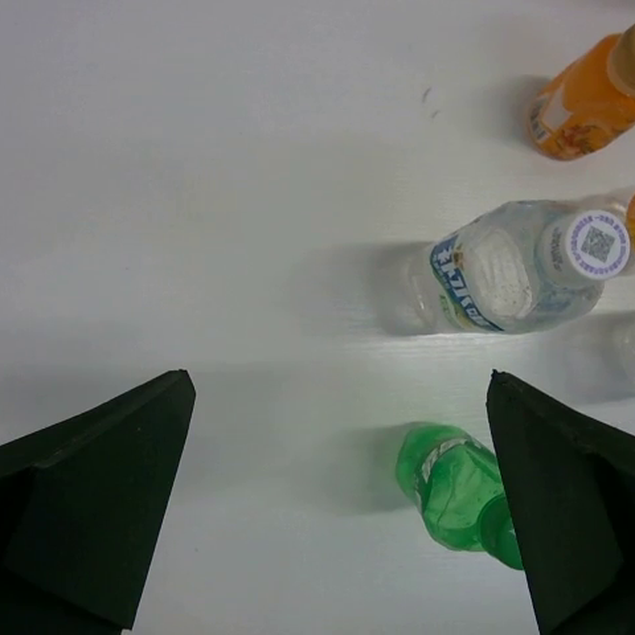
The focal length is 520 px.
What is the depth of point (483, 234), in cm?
25.3
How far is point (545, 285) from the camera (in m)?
0.233
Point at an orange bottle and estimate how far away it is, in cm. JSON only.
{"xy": [605, 93], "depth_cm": 33.1}
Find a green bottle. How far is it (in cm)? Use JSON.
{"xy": [446, 472], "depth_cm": 28.8}
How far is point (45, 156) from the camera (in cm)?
36.3
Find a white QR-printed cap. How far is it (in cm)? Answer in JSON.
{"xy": [584, 245], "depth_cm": 20.6}
